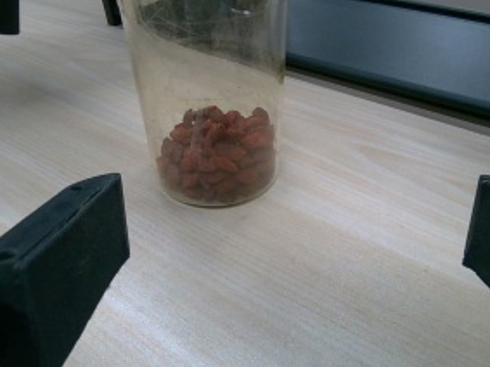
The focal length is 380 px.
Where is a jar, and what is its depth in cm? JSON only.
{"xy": [203, 2], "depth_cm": 12.7}
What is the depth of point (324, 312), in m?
0.138
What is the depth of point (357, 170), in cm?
20.2
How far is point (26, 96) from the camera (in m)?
0.263
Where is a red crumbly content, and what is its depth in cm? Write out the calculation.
Pixel: (217, 160)
Edge pixels: (162, 152), (274, 156)
Apparent size = sqrt((274 - 162)^2 + (156 - 152)^2) = 112 px
Actual size: about 5.2 cm
Distance from the camera = focal length * actual size / apparent size = 380 * 5.2 / 112 = 17.6 cm
